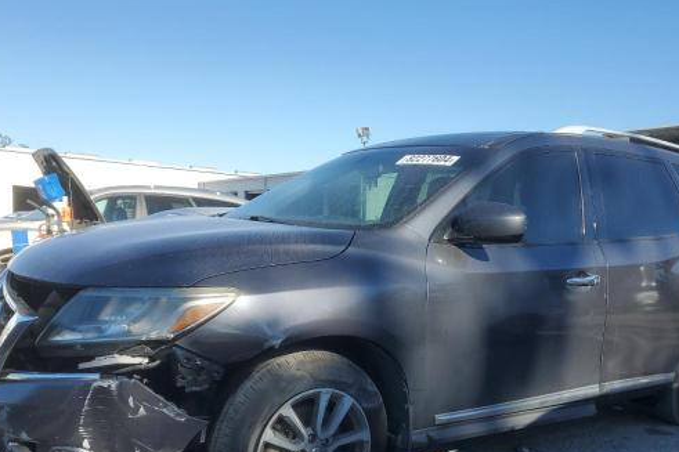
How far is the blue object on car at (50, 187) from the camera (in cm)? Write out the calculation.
Edge pixels: (44, 174), (57, 201)
True size ~ 30.6 cm
Size in pixels = sqrt((57 - 44)**2 + (201 - 174)**2) = 30 px
Focal length ~ 700 px
Distance from the camera = focal length * true size / size in pixels = 700 * 30.6 / 30 = 714.0 cm
